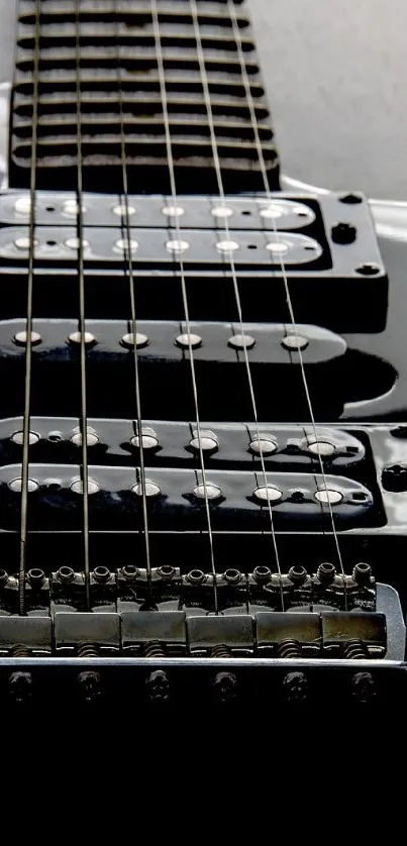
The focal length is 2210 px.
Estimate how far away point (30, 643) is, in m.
0.354
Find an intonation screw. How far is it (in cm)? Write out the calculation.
Position in the image: (157, 675)
Edges: (154, 640), (160, 705)
Size in the image = sqrt((160 - 154)^2 + (705 - 640)^2) = 65 px
True size ≈ 1.0 cm
Depth = focal length * true size / size in the image = 2210 * 1.0 / 65 = 34.0 cm
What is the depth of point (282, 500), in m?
0.408
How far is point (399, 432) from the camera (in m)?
0.441
